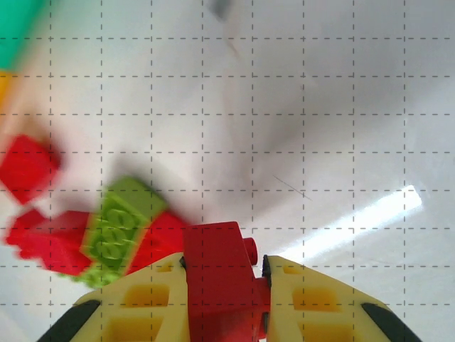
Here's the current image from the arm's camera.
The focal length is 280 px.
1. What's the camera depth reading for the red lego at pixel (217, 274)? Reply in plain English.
Looks like 7.6 cm.
